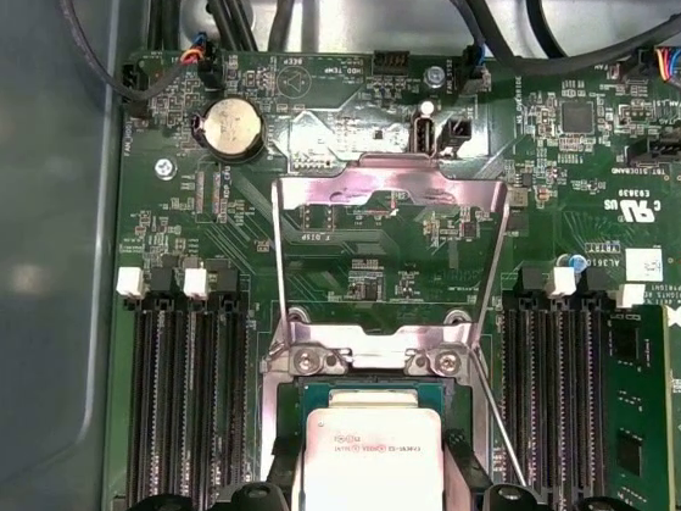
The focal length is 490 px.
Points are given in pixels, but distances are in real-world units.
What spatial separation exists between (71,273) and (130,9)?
10.2cm

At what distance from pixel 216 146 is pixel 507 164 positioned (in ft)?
0.334

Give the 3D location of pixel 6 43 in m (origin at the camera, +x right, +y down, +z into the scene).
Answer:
(-0.079, -0.050, 0.115)

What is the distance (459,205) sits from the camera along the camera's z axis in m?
0.169

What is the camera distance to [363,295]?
166mm

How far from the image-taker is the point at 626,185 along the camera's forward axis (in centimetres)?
17.0

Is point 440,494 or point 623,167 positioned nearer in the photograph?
point 440,494

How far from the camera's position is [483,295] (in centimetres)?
16.6

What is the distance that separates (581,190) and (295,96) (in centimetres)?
10.7

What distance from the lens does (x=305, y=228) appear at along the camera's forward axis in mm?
168

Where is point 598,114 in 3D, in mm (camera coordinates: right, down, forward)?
(94, -51, 173)

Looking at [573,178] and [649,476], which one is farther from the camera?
[573,178]

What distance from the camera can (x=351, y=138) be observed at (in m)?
0.171

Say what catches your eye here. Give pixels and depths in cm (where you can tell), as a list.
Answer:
- cpu cover (384, 181)
- green circuit board (567, 203): 17.0 cm

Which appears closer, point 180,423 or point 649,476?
point 649,476

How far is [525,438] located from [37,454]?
0.147 metres

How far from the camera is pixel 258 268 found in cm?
16.7

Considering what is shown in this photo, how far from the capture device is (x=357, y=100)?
17.3 centimetres
